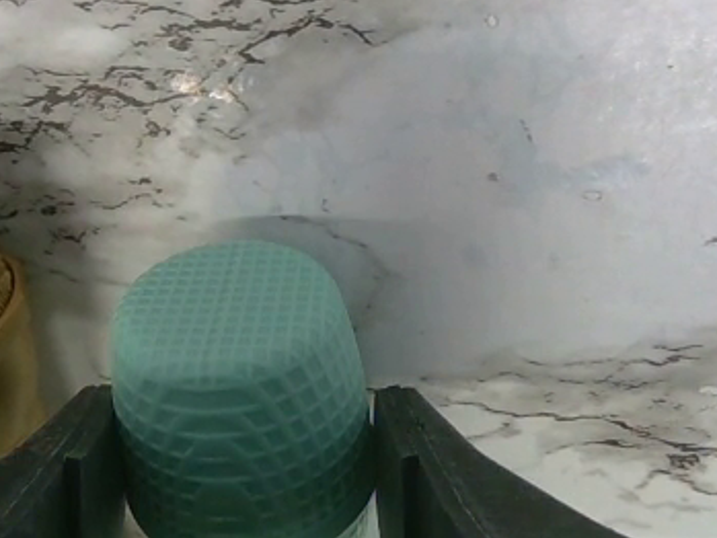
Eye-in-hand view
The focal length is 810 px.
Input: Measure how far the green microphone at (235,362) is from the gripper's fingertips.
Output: 2.9 centimeters
